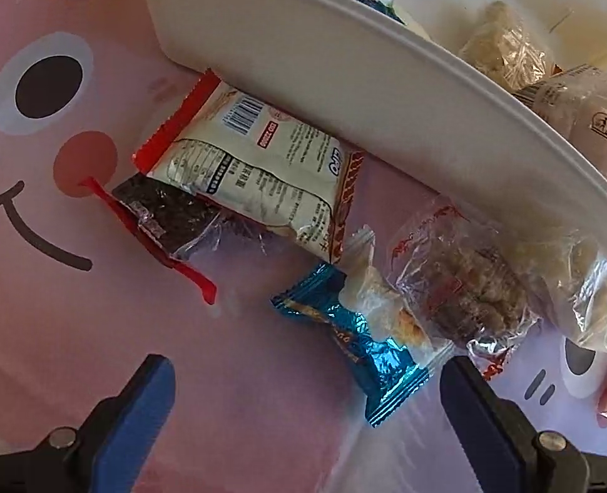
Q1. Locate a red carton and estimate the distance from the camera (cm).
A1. No red carton in view, so I can't say.

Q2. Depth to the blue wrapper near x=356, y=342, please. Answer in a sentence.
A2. The distance between the lens and the blue wrapper near x=356, y=342 is 14 cm.

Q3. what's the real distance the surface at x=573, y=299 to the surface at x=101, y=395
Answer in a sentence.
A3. The vector from the surface at x=573, y=299 to the surface at x=101, y=395 has a length of 21 cm.

